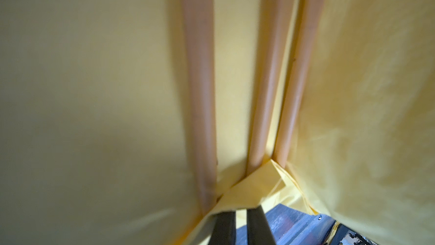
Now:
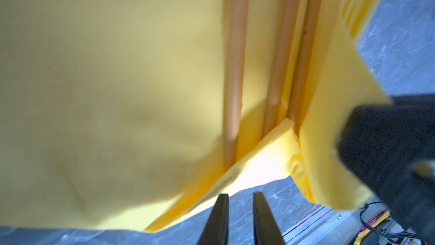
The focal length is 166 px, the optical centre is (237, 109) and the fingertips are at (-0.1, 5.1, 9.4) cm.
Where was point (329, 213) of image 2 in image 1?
[311, 217]
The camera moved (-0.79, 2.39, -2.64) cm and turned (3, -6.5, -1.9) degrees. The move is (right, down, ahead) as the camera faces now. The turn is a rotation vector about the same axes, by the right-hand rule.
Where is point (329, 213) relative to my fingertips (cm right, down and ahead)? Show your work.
Same point in image 1: (311, 217)
Lens distortion: small
Without the rotation = (311, 217) rotated by (-3, 6.5, 1.9) degrees = (334, 240)
Parallax in y = 240 - 213 = 27 px
Pixels from centre = 240 - 109 = 131 px
Depth = (focal length × move down - pixels from centre × move ahead) / parallax = (166 × 2.39 - 131 × (-2.64)) / 27 = (396.74 - (-345.84)) / 27 = 742.58 / 27 = 27.5 cm
Right of the camera ≈ 15.2 cm
Down from the camera ≈ 16.1 cm
From the fingertips = (right, down, depth) - fingertips = (15.2, 16.1, 27.5) - (-0.1, 5.1, 9.4) = (15.3, 11.0, 18.1) cm
Would closing now pinch that exact spot? no
